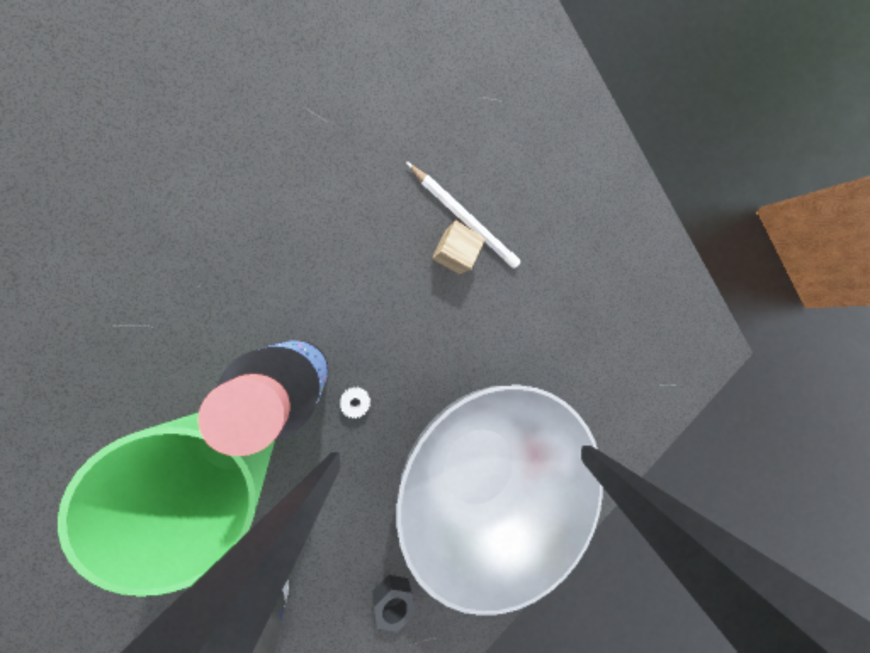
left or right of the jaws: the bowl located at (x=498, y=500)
Right, that's it.
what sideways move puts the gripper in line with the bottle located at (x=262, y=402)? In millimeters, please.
It comes to 79 mm left.
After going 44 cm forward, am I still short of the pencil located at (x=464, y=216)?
nope
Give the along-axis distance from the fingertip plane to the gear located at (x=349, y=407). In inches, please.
Roughly 5.4 in ahead of the tips.
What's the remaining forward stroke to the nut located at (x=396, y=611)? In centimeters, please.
Approximately 13.5 cm.
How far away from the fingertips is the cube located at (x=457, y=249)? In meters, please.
About 0.184 m.
